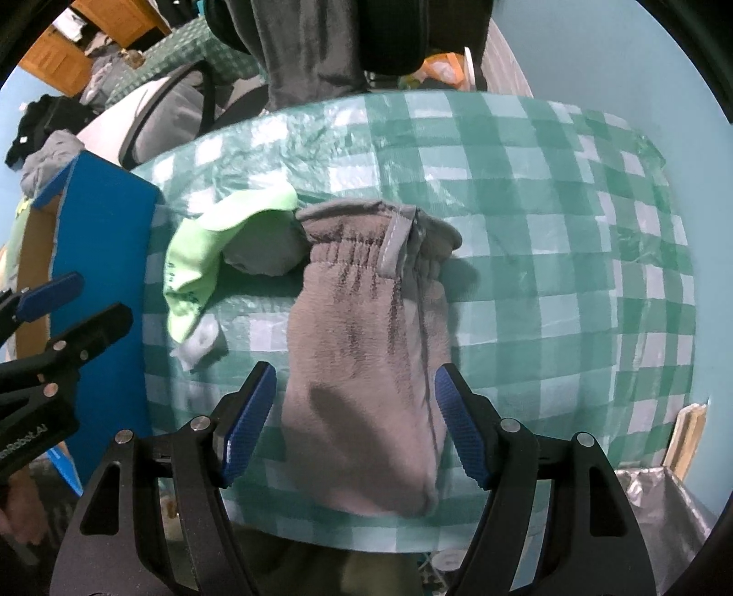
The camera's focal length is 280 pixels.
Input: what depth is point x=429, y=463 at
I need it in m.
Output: It's 0.140 m away.
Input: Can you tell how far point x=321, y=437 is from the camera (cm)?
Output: About 15.1 cm from the camera.
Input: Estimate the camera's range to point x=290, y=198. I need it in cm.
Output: Point x=290, y=198 sits about 14.8 cm away.
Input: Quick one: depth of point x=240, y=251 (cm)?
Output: Approximately 15.9 cm.
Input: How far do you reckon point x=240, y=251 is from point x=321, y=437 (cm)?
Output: I get 12.0 cm.
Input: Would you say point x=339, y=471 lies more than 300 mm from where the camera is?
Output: No.
